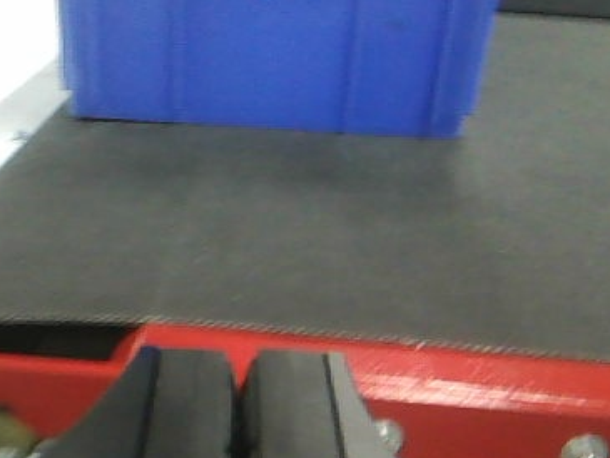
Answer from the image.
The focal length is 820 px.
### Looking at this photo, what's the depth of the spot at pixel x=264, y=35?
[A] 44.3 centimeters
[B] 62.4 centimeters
[B]

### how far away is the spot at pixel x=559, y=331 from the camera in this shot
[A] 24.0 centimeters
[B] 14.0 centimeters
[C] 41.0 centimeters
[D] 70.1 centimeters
[C]

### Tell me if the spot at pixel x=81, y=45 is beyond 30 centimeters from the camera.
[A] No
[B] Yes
[B]

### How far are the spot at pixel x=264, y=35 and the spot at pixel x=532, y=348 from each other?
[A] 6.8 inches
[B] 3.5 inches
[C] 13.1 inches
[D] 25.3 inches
[C]

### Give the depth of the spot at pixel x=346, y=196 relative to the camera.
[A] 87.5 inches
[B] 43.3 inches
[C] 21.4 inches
[C]

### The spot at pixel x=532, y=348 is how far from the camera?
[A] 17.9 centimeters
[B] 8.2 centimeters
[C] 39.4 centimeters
[C]

